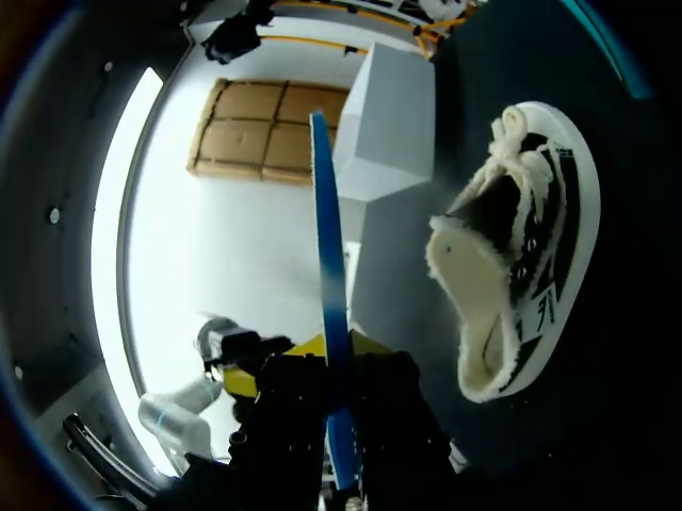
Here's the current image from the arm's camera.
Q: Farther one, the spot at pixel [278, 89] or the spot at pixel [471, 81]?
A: spot at pixel [278, 89]
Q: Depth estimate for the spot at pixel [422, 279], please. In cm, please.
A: 34.7
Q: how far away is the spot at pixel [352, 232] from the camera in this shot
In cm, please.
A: 154.2
